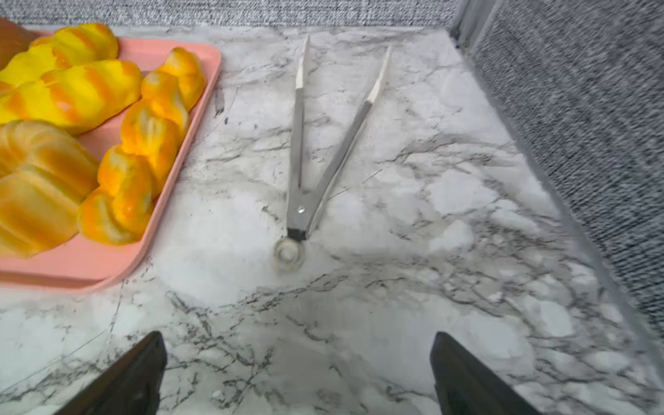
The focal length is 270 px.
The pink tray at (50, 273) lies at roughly 161 mm from the camera.
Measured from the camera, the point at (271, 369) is 158 mm away.
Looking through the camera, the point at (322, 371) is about 162 mm away.
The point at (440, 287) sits 198 mm from the camera.
